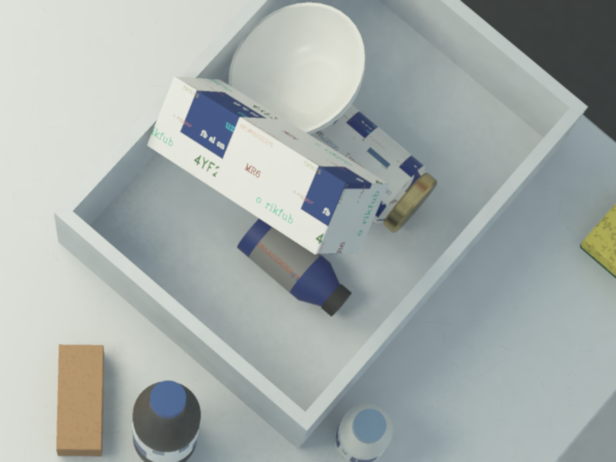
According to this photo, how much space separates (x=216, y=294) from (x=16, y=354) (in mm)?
196

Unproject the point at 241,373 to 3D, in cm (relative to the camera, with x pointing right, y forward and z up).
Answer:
(-5.9, 204.9, -12.7)

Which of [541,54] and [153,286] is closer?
[153,286]

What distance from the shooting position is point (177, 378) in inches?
85.24

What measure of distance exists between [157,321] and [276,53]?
276 millimetres

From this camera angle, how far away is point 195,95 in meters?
2.07

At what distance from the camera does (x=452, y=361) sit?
2188mm

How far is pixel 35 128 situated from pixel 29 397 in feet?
0.85

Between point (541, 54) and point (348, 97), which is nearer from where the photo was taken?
point (348, 97)

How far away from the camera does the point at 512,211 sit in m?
2.23

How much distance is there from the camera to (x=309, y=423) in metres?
2.04

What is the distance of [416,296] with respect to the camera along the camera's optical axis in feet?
6.81

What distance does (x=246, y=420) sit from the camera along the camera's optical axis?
7.088 ft

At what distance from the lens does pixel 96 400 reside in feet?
6.93

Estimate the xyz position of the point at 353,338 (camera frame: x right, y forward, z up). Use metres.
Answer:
(0.043, 2.183, -0.102)

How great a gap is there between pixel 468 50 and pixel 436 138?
0.313 ft

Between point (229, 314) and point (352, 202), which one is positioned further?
point (229, 314)
